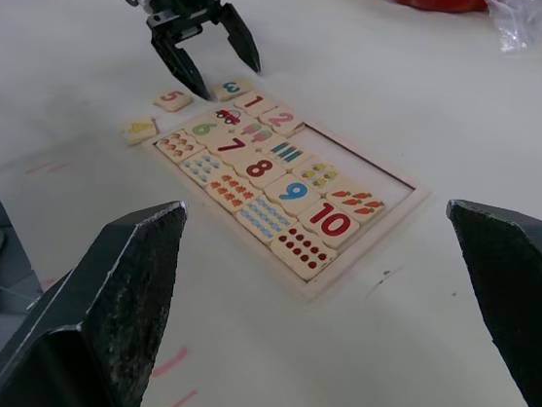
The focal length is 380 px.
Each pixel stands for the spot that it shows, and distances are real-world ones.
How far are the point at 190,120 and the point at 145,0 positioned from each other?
0.382 feet

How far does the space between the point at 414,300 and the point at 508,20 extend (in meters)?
0.401

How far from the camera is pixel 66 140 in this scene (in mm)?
335

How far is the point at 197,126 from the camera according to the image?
13.14 inches

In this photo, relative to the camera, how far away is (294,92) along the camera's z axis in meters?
0.372

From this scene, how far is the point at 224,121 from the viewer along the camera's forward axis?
13.25 inches

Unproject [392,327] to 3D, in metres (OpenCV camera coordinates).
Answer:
(0.065, 0.066, 0.203)

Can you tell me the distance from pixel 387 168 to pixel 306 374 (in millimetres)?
165

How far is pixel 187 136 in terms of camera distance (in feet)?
1.060

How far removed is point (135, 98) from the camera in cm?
37.7

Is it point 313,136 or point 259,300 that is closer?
point 259,300

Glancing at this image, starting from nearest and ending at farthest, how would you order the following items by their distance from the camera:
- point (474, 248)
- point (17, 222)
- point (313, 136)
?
1. point (474, 248)
2. point (17, 222)
3. point (313, 136)

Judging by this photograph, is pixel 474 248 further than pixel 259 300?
No

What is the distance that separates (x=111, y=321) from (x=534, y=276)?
0.243 feet

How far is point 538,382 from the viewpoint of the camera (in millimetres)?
69

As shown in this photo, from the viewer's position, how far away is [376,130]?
0.323 meters

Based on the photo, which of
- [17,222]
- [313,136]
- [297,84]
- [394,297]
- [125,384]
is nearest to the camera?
[125,384]

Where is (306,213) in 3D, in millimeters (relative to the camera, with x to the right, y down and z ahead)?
(23, 7, 257)

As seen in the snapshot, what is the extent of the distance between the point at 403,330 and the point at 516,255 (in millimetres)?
142

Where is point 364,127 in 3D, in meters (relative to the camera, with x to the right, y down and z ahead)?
(0.081, -0.066, 0.327)

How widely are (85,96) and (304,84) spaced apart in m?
0.222

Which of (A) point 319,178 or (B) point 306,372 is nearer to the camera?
(B) point 306,372

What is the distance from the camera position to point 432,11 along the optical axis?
49.6cm
